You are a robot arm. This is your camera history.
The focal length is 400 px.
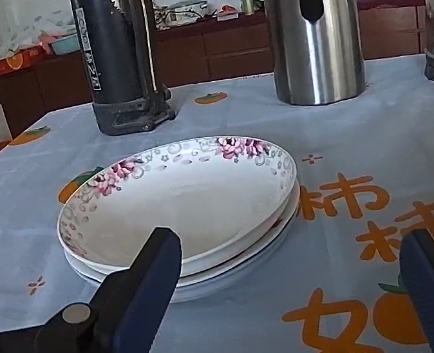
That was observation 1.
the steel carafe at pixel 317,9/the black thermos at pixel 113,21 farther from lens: The black thermos
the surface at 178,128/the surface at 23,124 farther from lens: The surface at 23,124
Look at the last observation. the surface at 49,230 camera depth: 36 cm
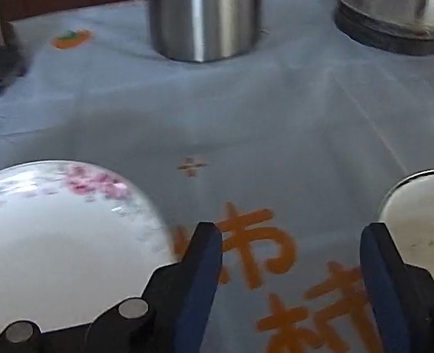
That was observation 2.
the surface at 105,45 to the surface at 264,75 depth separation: 7 cm
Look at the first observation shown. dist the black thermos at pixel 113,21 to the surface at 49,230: 29 cm
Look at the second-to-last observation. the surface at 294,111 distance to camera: 50 cm
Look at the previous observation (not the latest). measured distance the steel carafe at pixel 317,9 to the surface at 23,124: 265 cm
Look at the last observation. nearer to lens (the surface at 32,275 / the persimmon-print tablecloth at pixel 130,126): The surface at 32,275
